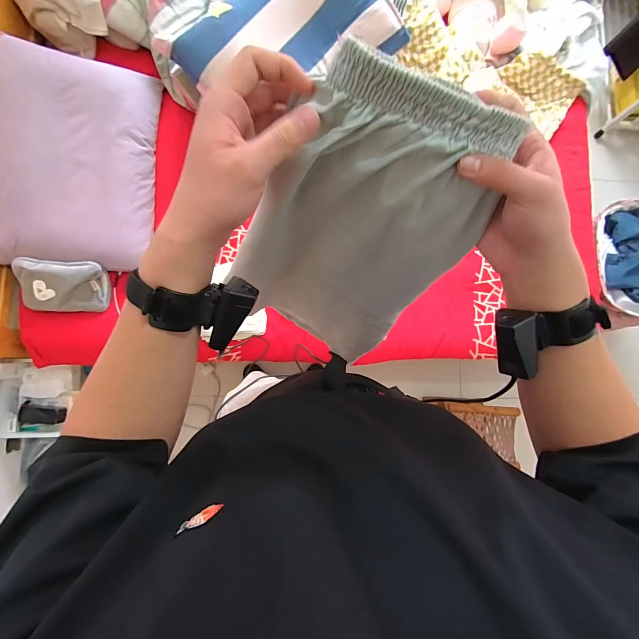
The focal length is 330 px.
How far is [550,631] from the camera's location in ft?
0.493

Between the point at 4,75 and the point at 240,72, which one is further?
the point at 4,75

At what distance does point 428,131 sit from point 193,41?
1156 millimetres

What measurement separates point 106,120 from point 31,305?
67.3cm

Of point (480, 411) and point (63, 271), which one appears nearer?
point (63, 271)

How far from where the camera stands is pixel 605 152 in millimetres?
2100

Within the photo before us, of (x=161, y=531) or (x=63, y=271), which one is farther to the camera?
(x=63, y=271)

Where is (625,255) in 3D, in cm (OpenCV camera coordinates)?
(128.5, -26.6, 137.5)

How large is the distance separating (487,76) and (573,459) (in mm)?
1425

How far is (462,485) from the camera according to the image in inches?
8.85

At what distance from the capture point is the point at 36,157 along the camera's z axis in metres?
1.024

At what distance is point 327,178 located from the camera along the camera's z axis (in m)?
0.299

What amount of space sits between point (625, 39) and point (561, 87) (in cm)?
95.8

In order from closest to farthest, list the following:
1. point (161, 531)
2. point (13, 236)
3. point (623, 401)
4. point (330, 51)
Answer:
1. point (161, 531)
2. point (623, 401)
3. point (13, 236)
4. point (330, 51)

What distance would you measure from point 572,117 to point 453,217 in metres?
1.521

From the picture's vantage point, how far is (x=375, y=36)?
3.784 feet

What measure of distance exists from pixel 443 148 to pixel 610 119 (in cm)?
247.5

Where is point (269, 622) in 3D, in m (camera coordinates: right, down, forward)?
(-0.025, 0.152, 0.159)

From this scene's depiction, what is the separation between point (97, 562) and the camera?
19.1cm

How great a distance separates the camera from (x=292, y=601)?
0.544 ft

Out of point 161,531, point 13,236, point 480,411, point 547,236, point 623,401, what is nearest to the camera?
point 161,531

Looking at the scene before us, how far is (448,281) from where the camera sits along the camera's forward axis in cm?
115.9

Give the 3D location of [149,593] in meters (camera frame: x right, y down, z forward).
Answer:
(-0.092, 0.150, 0.174)
